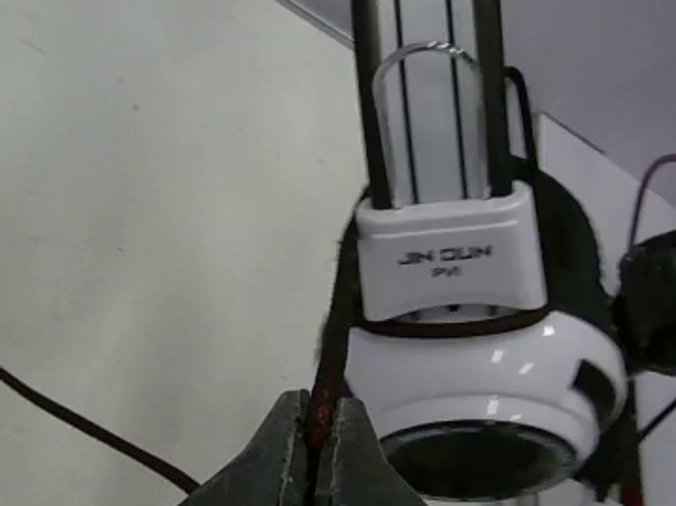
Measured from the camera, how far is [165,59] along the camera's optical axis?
0.53 m

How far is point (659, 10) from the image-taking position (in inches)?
26.61

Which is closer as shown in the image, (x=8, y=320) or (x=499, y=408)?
(x=499, y=408)

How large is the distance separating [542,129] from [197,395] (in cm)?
50.2

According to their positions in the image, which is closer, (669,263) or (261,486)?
(261,486)

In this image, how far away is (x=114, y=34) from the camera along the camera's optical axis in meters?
0.52

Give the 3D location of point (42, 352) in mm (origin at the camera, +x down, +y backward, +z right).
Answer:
(51, -375, -150)

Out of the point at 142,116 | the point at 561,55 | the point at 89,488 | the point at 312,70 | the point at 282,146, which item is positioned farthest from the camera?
the point at 561,55

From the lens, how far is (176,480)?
1.227 ft

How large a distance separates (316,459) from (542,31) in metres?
0.67

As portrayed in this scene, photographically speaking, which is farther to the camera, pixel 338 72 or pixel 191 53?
pixel 338 72

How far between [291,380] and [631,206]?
497mm

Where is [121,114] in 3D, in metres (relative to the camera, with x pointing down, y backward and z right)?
(-0.088, -0.487, -0.138)

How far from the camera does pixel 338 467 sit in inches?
3.94

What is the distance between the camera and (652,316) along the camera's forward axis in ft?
1.62

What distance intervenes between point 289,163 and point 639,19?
0.37m

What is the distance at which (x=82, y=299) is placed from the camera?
0.40 m

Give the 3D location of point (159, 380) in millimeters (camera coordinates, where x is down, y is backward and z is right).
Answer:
(70, -400, -97)

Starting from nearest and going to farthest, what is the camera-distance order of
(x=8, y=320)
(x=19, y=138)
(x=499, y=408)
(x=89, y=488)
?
(x=499, y=408) → (x=89, y=488) → (x=8, y=320) → (x=19, y=138)

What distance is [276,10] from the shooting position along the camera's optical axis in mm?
634

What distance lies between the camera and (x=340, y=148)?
58.5cm

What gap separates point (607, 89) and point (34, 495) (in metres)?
0.64

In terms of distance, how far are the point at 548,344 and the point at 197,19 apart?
0.45 metres
